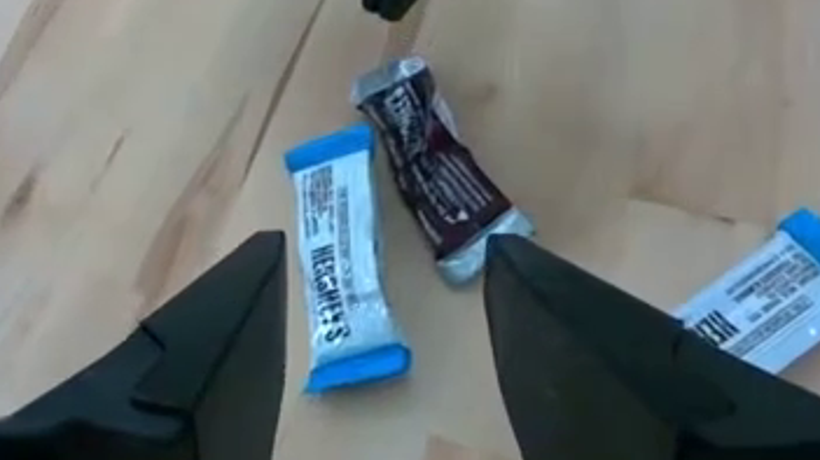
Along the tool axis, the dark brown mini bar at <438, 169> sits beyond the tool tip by 14.0 centimeters.
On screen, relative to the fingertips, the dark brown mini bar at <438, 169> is higher.
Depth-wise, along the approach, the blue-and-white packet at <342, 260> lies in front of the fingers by 11.4 centimeters.
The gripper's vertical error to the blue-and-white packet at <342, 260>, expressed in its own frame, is 6.4 centimeters down.
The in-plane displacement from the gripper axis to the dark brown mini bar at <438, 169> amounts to 2.9 centimeters right and 4.4 centimeters down.
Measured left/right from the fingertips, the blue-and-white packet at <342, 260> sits 0.3 centimeters left.
